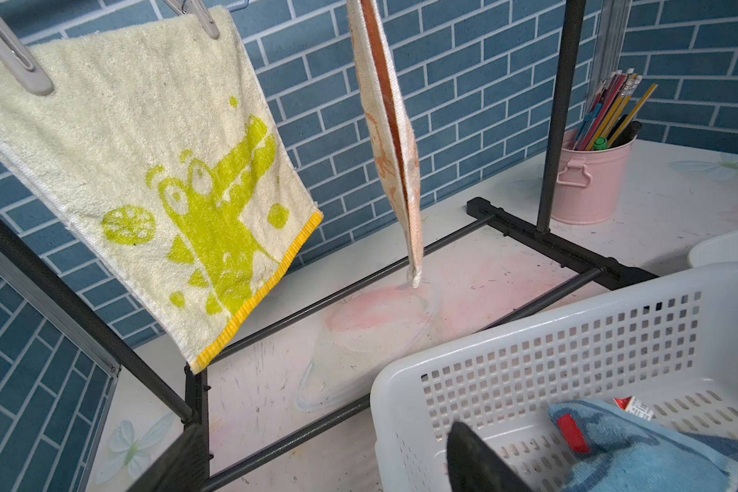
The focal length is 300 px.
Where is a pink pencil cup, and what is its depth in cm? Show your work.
Position in the image: (593, 179)
Edges: (584, 224), (596, 151)
Span in the image = √((596 − 584)² + (224 − 151)²) = 74 px
True span ≈ 10.9 cm
Depth = focal length × true span / span in the image = 300 × 10.9 / 74 = 44.2 cm
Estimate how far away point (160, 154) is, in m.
0.245
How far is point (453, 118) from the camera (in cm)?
62.3
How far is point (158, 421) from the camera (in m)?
0.442
